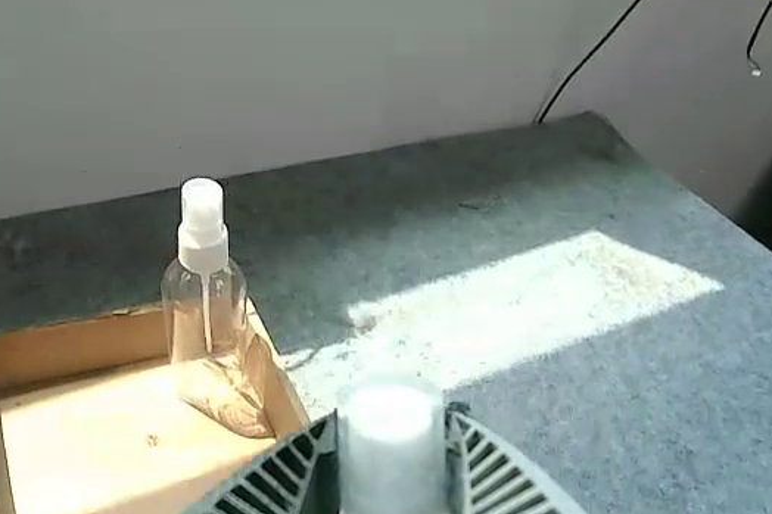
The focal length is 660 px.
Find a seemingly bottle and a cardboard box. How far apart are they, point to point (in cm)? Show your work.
Seemingly bottle: pixel (211, 336), depth ~ 34.1 cm
Cardboard box: pixel (83, 455), depth ~ 34.1 cm
Gap in the image plane ~ 8.9 cm
Depth gap = 34.1 - 34.1 = 0.0 cm
Distance = sqrt(gap in the image plane**2 + depth gap**2) = sqrt(8.9**2 + 0.0**2) = 8.9 cm
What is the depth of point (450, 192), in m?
0.567
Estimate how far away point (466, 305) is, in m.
0.473
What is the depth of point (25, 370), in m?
0.354
